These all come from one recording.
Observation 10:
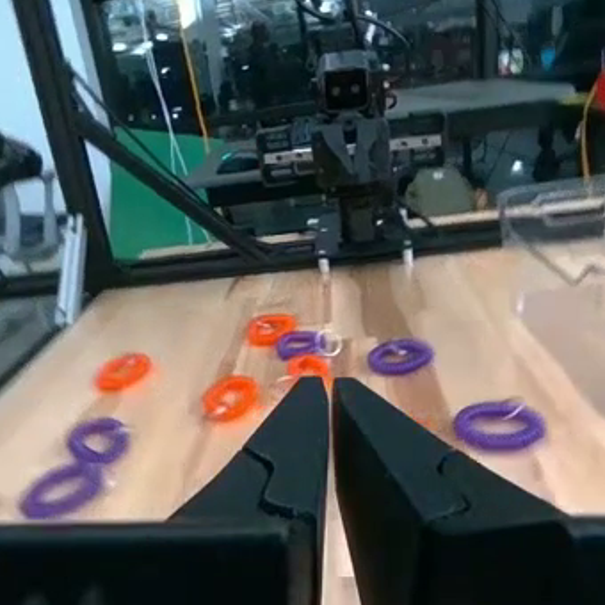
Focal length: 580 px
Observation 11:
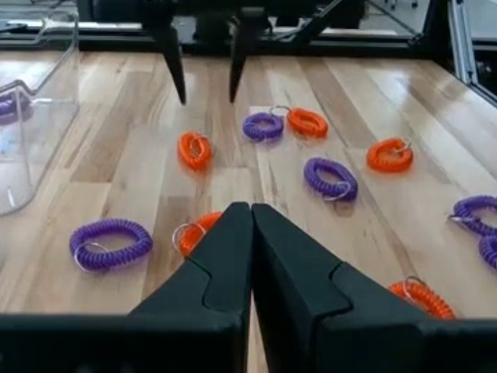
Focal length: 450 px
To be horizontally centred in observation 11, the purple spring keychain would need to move left.
